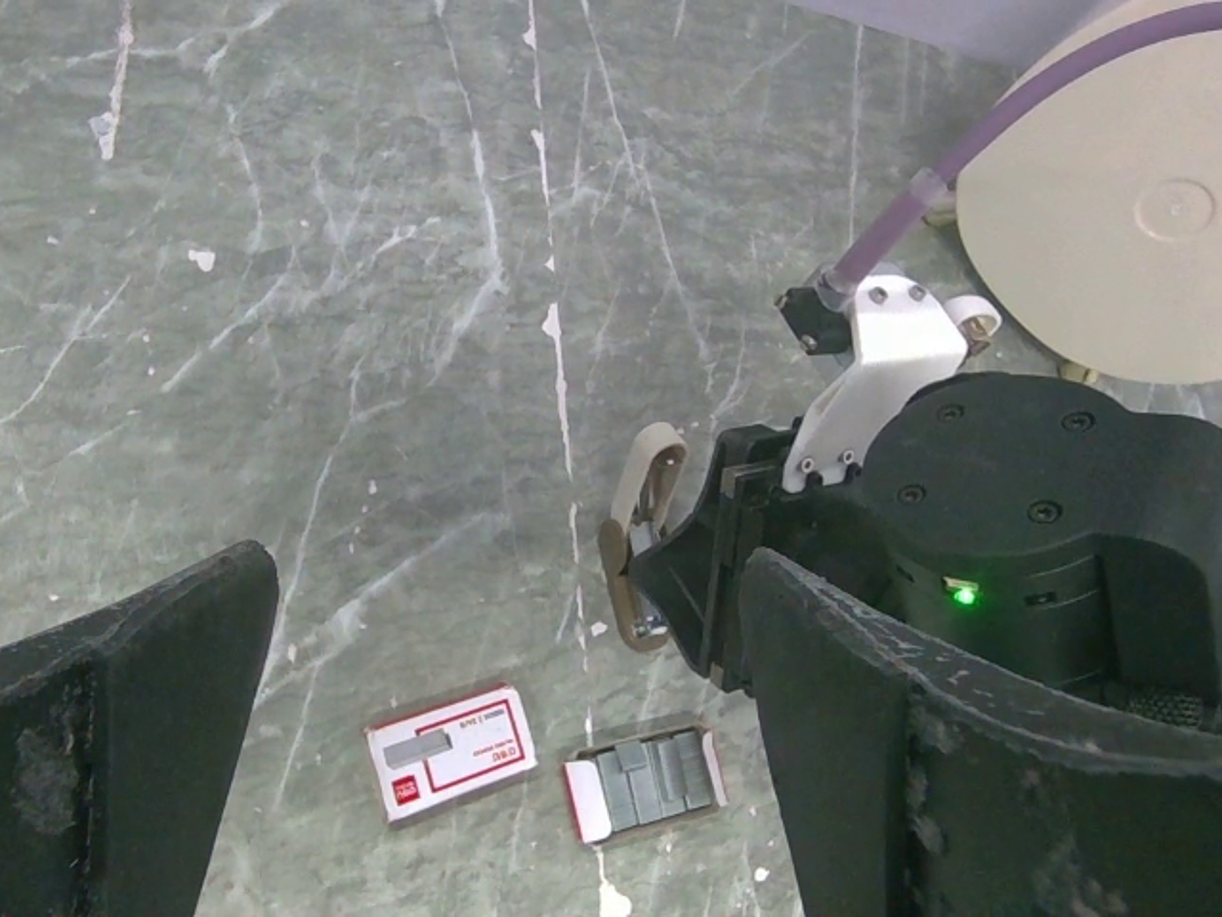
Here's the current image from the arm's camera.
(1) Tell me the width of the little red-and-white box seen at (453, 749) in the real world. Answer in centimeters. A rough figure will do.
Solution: I'd put it at 4 centimeters.
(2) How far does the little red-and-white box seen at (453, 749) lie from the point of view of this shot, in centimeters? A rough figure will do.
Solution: The camera is 35 centimeters from the little red-and-white box seen at (453, 749).
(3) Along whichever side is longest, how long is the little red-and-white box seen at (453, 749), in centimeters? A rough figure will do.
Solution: It comes to about 7 centimeters.
